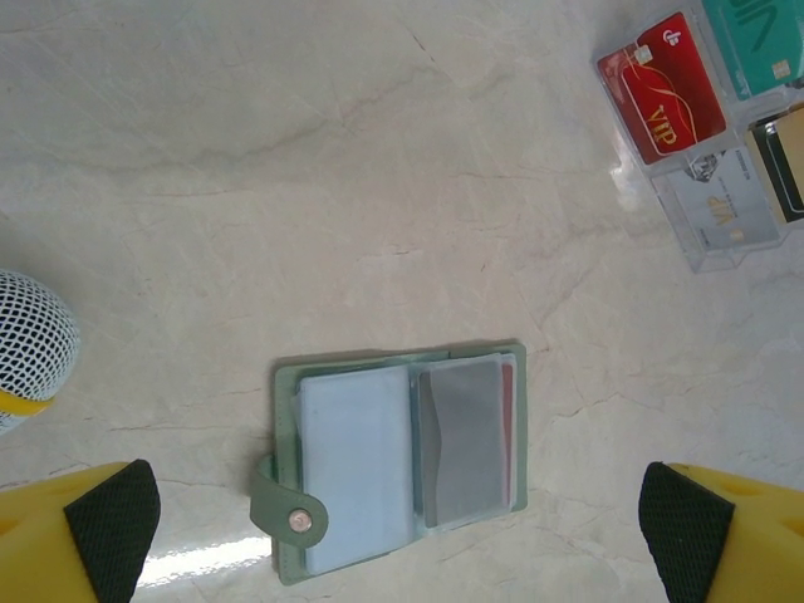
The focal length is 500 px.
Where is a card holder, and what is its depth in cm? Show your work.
Pixel: (500, 493)
Opposite edges: (381, 357), (399, 546)
Span in pixels = sqrt((399 - 381)^2 + (546 - 357)^2) = 190 px
True span ≈ 10.1 cm
Distance from the camera = focal length * true span / span in pixels = 500 * 10.1 / 190 = 26.6 cm
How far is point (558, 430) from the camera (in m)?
0.332
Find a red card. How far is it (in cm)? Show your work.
Pixel: (657, 81)
Opposite edges: (638, 37), (690, 145)
Span in pixels = sqrt((690 - 638)^2 + (145 - 37)^2) = 120 px
True span ≈ 8.4 cm
Distance from the camera = focal length * true span / span in pixels = 500 * 8.4 / 120 = 35.0 cm
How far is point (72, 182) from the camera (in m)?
0.190
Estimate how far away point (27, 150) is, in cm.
18.3
